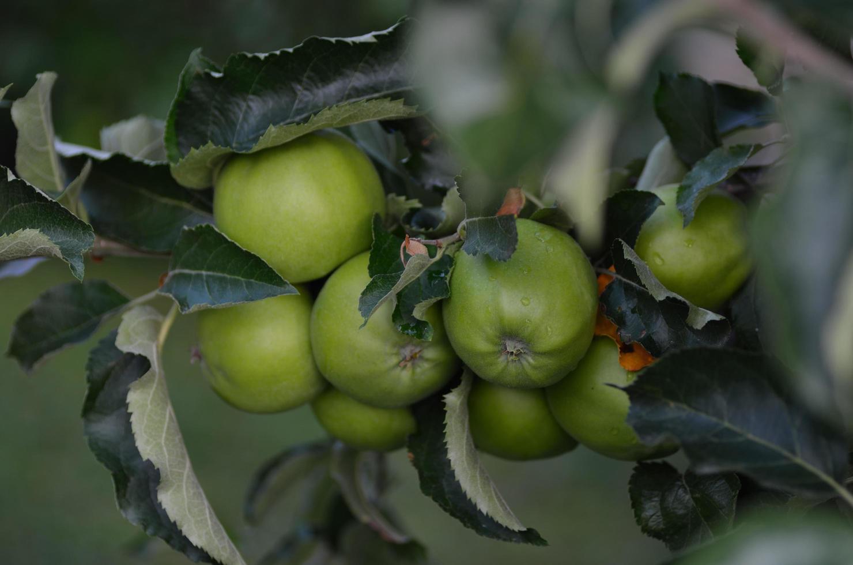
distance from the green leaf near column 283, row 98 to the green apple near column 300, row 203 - 4.3 cm
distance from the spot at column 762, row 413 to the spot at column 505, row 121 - 15.7 cm
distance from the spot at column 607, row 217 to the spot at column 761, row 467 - 12.6 cm
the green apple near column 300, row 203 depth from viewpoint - 47.6 cm
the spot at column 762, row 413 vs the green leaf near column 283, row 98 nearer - The spot at column 762, row 413
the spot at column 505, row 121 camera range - 30.2 cm
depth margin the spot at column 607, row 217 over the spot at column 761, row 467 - 8.3 cm
